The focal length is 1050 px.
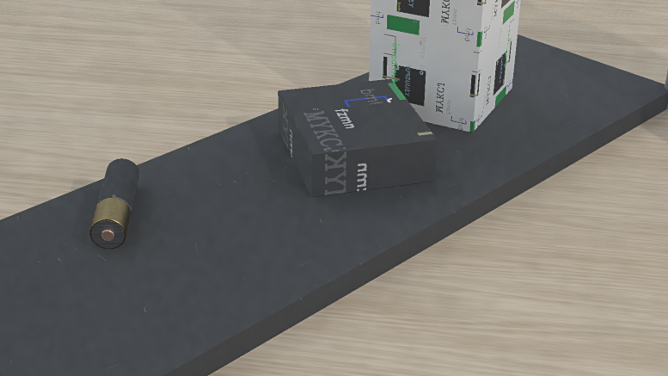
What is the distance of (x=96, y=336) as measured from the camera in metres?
0.479

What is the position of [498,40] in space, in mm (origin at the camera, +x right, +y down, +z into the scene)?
(103, -93, 660)

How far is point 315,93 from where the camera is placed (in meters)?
0.641

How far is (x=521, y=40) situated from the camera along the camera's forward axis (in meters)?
0.793

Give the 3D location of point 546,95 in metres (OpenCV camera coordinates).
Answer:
(0.143, -0.062, 0.707)

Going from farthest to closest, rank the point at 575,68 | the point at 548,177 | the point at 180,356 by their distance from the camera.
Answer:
the point at 575,68 > the point at 548,177 > the point at 180,356

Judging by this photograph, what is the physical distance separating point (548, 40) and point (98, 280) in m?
0.453

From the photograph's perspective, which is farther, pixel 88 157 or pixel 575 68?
pixel 575 68

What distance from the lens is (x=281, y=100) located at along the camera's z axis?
0.637 metres

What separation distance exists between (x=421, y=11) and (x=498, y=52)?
63mm

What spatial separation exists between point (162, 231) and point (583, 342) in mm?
224

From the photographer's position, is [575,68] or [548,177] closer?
[548,177]

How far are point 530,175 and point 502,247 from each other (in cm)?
6.9

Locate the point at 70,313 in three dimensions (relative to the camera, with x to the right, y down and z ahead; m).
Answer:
(-0.124, 0.059, 0.494)

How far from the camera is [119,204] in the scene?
1.795 ft

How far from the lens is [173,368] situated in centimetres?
46.0

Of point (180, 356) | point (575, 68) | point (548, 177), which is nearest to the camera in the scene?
point (180, 356)

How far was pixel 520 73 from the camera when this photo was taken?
73.9 centimetres

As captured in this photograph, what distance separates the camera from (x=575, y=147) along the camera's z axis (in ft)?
2.127

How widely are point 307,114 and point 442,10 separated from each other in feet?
0.340

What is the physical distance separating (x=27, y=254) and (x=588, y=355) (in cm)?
28.3

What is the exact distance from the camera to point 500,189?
1.976ft
